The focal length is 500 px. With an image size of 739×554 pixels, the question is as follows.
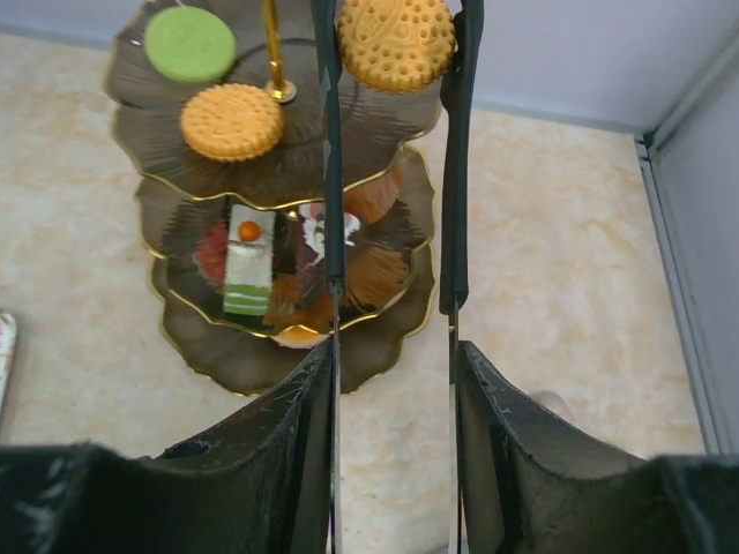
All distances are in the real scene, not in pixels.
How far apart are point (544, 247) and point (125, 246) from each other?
0.422 meters

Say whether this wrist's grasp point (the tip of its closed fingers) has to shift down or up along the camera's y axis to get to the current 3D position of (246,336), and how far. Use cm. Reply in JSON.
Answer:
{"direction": "down", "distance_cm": 2.8}

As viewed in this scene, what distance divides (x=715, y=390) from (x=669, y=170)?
0.300 m

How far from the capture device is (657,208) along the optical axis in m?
0.591

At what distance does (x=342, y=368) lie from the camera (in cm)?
42.0

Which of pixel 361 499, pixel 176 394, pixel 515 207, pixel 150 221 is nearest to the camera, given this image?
pixel 150 221

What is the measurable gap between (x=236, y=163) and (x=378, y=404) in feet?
0.875

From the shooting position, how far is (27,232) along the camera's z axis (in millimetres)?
483

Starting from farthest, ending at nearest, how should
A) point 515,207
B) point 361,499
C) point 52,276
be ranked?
1. point 515,207
2. point 52,276
3. point 361,499

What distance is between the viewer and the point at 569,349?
0.480 m

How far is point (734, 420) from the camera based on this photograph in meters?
0.483

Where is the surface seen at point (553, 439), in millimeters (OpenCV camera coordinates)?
(29, 25, 75)

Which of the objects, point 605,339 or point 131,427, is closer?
point 131,427

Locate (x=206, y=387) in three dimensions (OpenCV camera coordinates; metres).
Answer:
(-0.137, 0.093, 0.433)

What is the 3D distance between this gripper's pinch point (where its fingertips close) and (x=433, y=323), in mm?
335

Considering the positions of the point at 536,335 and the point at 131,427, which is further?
the point at 536,335

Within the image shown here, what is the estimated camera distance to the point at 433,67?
5.43 inches

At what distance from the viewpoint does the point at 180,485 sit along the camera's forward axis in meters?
0.045

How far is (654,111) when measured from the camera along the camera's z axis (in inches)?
24.93

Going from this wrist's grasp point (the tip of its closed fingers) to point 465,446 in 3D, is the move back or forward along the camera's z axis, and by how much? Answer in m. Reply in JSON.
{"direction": "back", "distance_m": 0.037}

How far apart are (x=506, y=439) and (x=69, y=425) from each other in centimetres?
43.0

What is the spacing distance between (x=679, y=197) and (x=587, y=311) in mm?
247

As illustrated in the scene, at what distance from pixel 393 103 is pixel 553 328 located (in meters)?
0.319

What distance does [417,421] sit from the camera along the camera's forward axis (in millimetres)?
435

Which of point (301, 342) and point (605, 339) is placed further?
point (605, 339)

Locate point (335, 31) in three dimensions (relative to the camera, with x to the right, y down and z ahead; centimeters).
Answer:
(-0.9, -6.9, 14.1)

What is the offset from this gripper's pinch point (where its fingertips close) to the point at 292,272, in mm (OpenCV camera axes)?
(-57, -24, 174)
